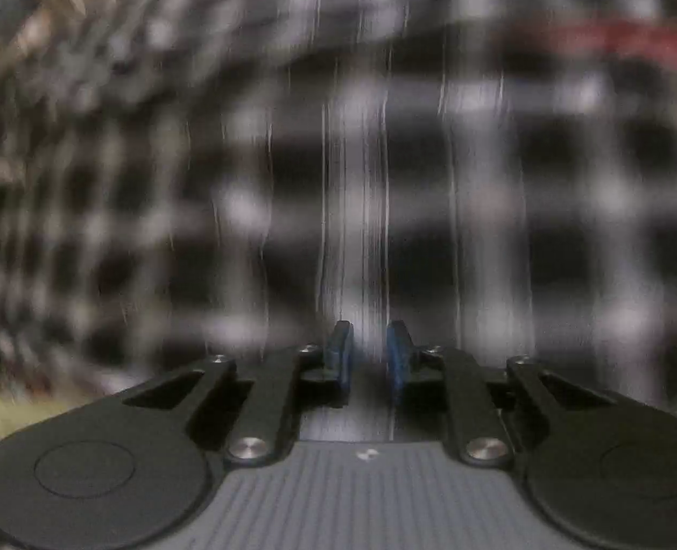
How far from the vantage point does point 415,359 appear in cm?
9.1

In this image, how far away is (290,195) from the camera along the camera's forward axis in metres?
0.186

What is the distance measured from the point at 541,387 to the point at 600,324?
0.087 m

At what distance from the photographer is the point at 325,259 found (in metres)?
0.172

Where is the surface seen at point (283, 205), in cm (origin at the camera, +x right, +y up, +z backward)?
(-2.6, 3.2, -18.5)

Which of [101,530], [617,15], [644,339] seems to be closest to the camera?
[101,530]

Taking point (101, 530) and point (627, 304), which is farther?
point (627, 304)

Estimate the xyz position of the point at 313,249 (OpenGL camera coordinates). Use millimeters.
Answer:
(-11, 11, -176)

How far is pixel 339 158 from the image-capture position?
182 millimetres

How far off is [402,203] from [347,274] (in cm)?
3.8

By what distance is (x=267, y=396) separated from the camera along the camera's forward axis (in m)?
0.074

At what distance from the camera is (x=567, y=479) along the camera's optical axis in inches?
1.81

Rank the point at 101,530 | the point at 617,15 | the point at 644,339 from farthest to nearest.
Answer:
the point at 617,15 → the point at 644,339 → the point at 101,530

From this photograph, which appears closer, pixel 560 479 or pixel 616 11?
pixel 560 479

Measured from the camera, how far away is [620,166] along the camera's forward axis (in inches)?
5.54

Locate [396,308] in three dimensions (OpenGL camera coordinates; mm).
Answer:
(23, -13, -159)

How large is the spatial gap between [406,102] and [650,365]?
0.160m

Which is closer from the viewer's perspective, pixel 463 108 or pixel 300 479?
pixel 300 479

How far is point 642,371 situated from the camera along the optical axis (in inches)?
4.75

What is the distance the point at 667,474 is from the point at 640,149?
15.7 centimetres

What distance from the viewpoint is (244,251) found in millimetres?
187

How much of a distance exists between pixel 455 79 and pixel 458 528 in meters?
0.188
